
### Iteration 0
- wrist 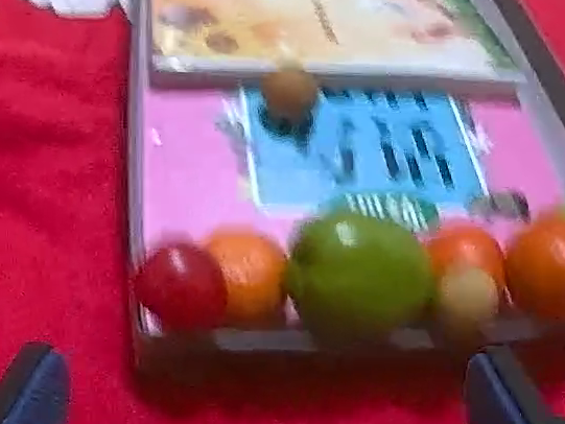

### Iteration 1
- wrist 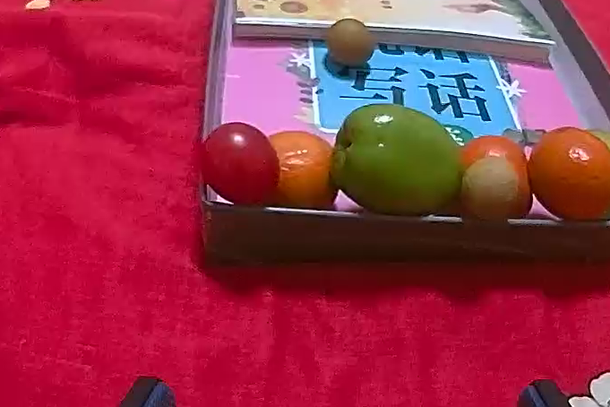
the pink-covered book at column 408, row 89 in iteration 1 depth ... 29.3 cm
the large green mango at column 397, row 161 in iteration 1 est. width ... 4.9 cm
